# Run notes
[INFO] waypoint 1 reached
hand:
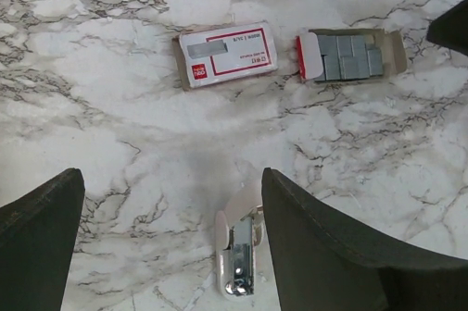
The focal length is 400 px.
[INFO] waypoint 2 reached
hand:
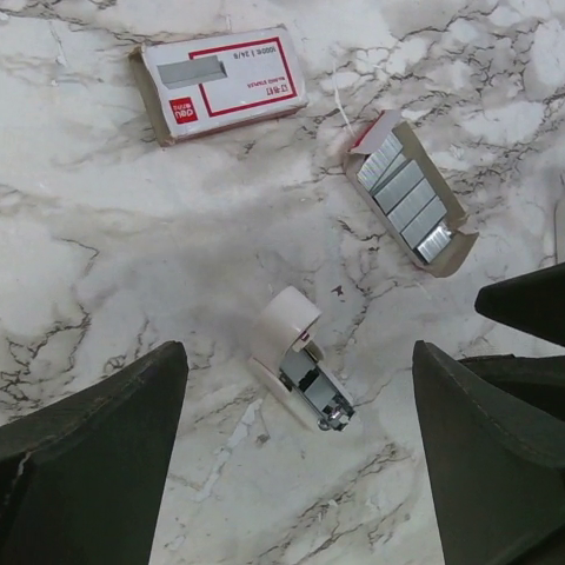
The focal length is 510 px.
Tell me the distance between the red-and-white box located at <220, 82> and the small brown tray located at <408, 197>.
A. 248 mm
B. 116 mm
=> B
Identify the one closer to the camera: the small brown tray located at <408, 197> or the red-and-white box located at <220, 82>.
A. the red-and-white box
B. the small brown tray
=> A
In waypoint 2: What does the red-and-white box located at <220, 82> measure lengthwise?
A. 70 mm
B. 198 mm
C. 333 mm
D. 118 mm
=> A
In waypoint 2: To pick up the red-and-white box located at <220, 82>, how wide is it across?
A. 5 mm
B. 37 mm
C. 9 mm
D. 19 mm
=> B
